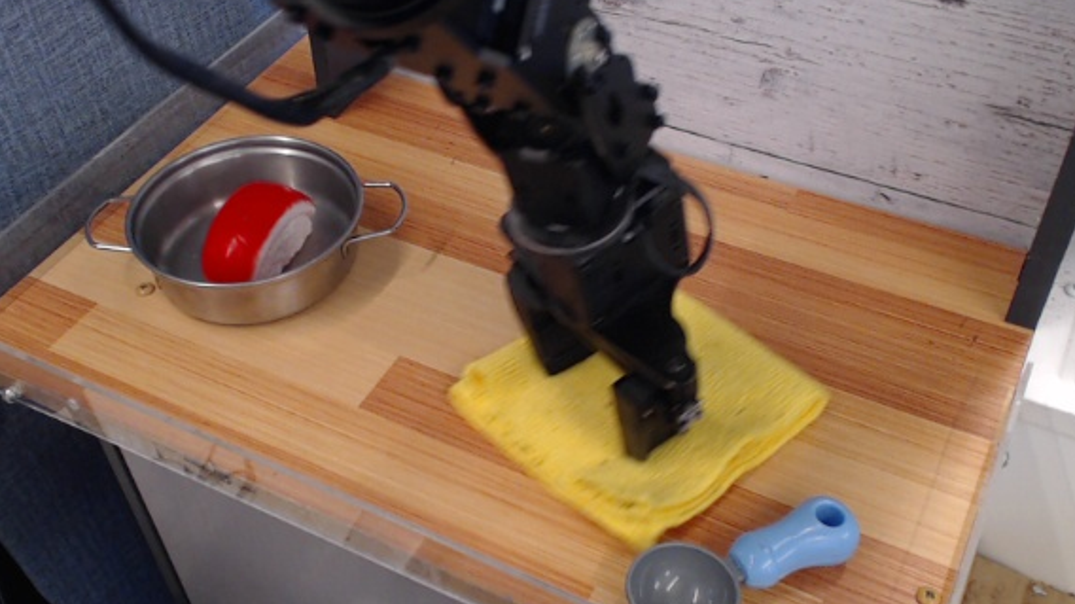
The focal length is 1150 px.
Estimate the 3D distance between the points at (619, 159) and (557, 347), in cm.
13.3
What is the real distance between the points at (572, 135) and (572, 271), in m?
0.05
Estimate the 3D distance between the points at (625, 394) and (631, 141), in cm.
9.2
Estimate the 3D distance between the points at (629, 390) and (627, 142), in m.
0.09
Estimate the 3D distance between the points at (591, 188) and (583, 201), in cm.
0.5
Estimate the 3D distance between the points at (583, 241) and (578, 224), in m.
0.006
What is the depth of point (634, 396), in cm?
38.8
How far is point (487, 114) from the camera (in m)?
0.34
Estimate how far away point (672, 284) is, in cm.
39.4
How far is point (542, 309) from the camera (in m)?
0.43
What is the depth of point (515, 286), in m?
0.43
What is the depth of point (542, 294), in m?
0.43
